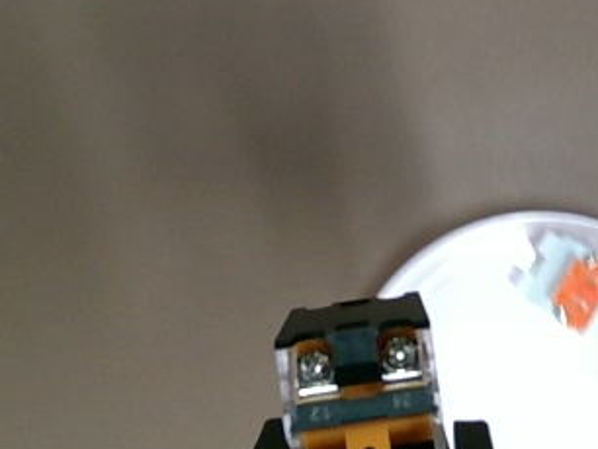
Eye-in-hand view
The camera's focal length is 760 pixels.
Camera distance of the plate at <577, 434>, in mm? 354
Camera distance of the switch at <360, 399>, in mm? 138
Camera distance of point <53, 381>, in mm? 398
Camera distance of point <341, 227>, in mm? 371
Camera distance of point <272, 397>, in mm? 381
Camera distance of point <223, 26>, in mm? 375
